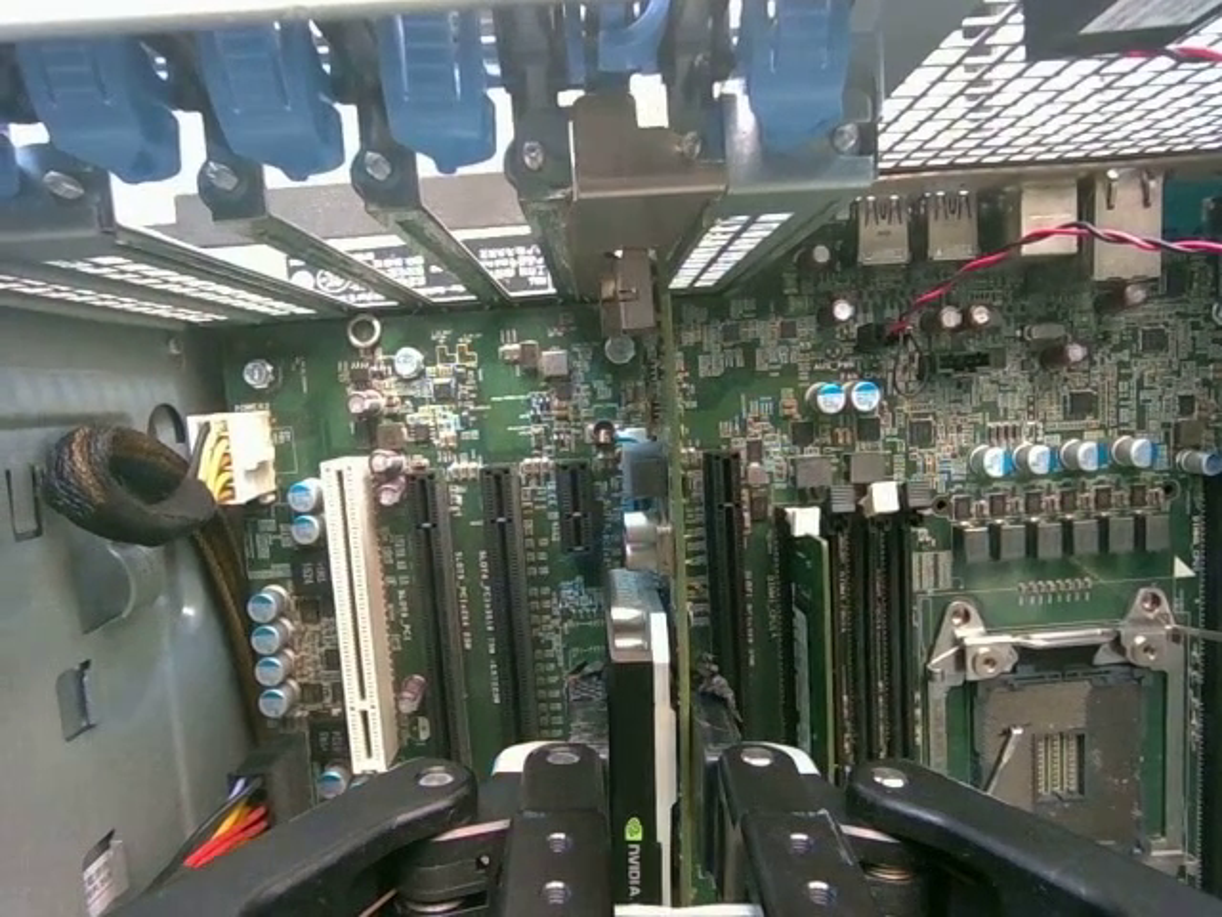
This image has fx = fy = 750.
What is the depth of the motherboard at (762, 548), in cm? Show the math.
Actual span ≈ 27.4 cm
Edges: (249, 554), (1204, 543)
Span in pixels = √((1204 - 249)² + (554 - 543)²) = 955 px
Distance from the camera = focal length × actual span / span in pixels = 750 × 27.4 / 955 = 21.5 cm
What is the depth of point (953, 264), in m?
0.200
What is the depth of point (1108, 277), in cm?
18.0
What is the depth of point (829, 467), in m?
0.209
